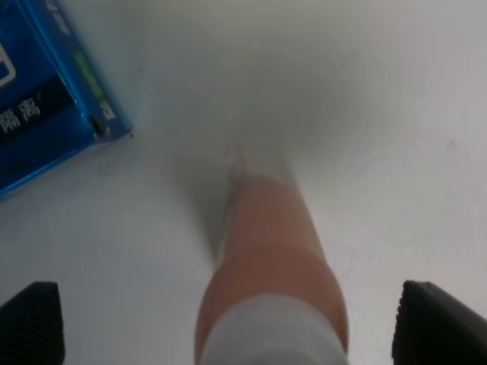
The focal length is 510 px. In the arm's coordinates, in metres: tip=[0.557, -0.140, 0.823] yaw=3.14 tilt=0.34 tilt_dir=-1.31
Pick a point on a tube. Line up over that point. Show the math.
Tube: pixel (273, 268)
Where the gripper would land: (230, 320)
Gap right in the image ≈ 0.009 m
Gap up in the image ≈ 0.015 m
Image right, in the arm's axes = (cos(yaw), sin(yaw)) = (cos(3.14), sin(3.14)) = (-1.000, 0.002)
Image up, in the arm's axes = (-sin(yaw), cos(yaw)) = (-0.002, -1.000)
Move = gap right × image right + gap up × image up = 0.009 × (-1.000, 0.002) + 0.015 × (-0.002, -1.000) = (-0.009, -0.015) m
Goal = tip + move = (0.557, -0.140) + (-0.009, -0.015) = (0.548, -0.155) m
Length of the move = √((-0.009)² + (-0.015)²) = 0.017 m
Lined up already (within 0.02 m)? 0.017 < 0.02, so yes
